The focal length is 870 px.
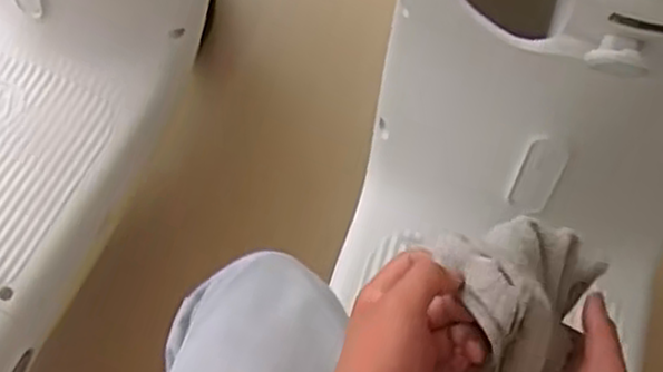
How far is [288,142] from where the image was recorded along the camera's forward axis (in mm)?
1618

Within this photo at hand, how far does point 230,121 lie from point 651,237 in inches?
32.77

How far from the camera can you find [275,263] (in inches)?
28.62

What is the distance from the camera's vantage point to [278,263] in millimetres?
728

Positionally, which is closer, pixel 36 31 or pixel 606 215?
pixel 606 215

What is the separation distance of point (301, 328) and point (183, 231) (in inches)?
36.68

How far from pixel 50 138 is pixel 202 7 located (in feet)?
0.815

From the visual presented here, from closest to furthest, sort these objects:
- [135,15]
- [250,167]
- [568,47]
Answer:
[568,47], [135,15], [250,167]

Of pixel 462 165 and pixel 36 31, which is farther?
pixel 36 31

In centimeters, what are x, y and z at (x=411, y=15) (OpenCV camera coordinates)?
(8.0, -17.0, 88.3)

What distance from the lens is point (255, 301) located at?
2.173ft

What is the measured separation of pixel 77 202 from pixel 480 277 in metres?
0.665

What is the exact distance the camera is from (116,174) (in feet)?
3.522

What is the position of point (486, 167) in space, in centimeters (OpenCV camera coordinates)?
(16.7, -2.0, 94.9)

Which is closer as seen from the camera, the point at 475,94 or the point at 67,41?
the point at 475,94

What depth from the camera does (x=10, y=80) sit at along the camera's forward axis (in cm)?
106.7

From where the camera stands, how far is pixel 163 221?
1.495 metres

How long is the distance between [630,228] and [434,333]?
51.0 cm

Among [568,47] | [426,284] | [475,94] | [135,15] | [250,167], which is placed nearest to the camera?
[426,284]

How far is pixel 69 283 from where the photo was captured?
3.418 feet

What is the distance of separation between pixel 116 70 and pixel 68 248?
0.228 meters

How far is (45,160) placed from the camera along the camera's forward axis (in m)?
1.062

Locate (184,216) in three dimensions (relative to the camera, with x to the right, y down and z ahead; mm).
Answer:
(-261, 54, 1544)
